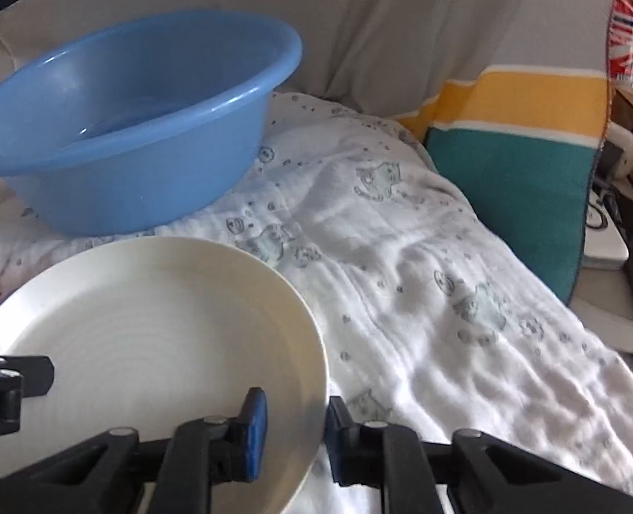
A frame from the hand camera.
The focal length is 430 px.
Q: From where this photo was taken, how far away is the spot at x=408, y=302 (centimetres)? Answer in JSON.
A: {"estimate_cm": 21.8}
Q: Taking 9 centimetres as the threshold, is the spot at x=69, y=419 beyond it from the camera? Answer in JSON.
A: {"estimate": true}
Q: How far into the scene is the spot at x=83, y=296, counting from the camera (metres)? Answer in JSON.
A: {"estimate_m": 0.197}
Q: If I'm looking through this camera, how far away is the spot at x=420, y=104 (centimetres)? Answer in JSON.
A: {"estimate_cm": 43.2}
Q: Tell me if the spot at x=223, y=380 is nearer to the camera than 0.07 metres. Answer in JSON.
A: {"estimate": false}
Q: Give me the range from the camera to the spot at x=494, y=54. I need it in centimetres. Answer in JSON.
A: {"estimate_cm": 33.0}
